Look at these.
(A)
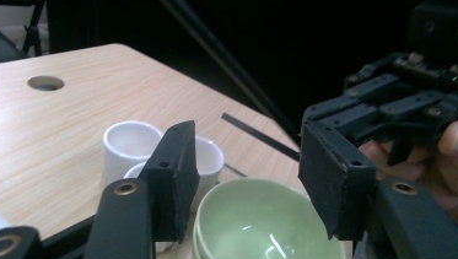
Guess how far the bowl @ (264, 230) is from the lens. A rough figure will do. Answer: 279 millimetres.
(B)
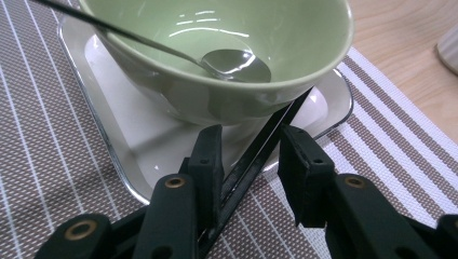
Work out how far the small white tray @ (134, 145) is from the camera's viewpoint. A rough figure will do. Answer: 128 millimetres.
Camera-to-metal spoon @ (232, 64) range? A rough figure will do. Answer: 145 millimetres.
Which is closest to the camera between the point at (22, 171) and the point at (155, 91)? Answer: The point at (155, 91).
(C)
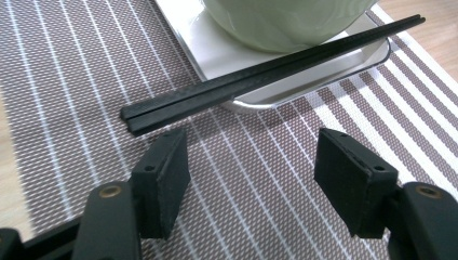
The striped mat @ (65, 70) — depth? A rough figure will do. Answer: 124 millimetres.
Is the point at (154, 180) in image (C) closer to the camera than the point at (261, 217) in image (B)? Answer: Yes.
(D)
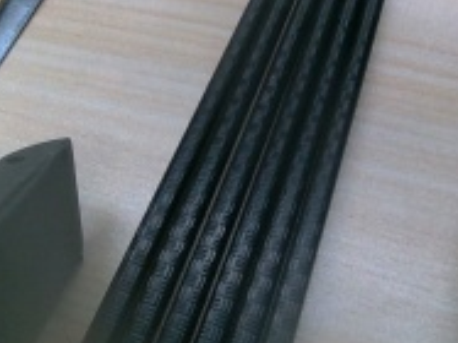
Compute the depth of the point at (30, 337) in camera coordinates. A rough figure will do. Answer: 76 millimetres.
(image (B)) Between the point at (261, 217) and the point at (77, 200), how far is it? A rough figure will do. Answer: 92 millimetres.
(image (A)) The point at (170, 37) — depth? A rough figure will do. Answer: 1308 millimetres.
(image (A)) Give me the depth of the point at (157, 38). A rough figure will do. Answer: 1339 millimetres.
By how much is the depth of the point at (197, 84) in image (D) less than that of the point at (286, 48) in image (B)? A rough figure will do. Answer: 32 millimetres.
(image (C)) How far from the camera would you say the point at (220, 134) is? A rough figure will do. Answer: 127 millimetres.
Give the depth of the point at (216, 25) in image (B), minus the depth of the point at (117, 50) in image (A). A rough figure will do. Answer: -434 millimetres.
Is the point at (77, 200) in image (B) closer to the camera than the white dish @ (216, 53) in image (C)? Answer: Yes.
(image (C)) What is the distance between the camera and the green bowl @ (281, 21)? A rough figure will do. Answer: 113 millimetres.
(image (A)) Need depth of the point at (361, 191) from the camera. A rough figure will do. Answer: 67 millimetres.
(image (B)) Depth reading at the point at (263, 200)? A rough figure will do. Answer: 129 millimetres.
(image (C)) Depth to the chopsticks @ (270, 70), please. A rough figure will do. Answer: 124 millimetres.
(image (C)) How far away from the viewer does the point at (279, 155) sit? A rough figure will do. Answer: 130 millimetres.
